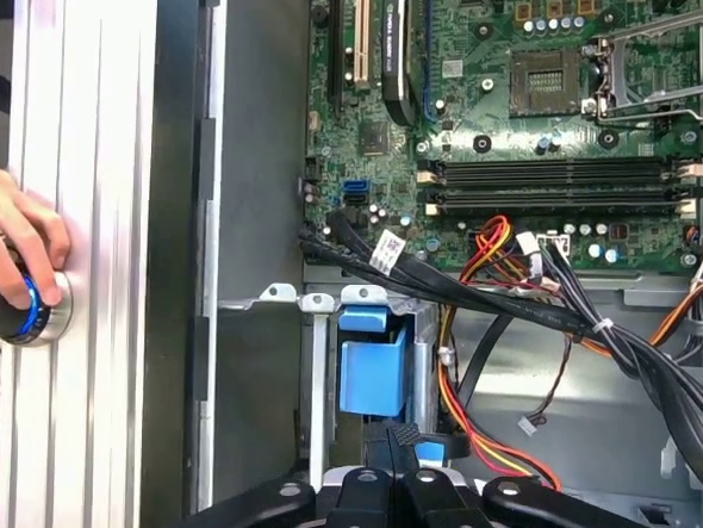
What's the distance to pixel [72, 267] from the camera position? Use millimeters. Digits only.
406

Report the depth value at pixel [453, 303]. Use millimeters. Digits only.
249

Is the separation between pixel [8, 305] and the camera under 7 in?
No.

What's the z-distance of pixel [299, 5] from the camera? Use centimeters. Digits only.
31.3

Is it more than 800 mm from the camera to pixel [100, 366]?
No.

